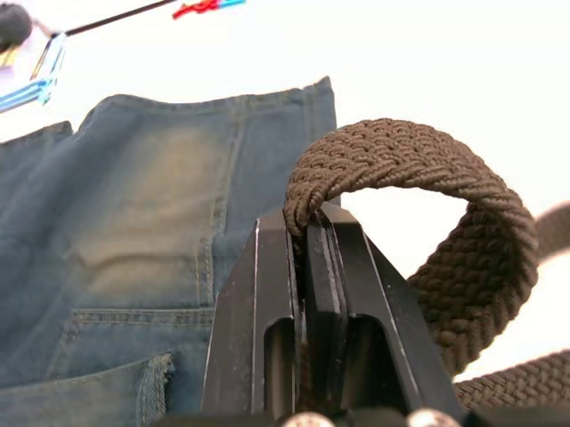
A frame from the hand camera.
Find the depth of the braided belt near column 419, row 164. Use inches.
2.8 in
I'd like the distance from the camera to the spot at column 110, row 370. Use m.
0.187 m
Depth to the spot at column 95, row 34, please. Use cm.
57.2 cm
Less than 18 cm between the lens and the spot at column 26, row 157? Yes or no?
no
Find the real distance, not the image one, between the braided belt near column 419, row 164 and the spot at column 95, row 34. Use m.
0.667 m
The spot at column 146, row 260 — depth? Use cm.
24.2 cm
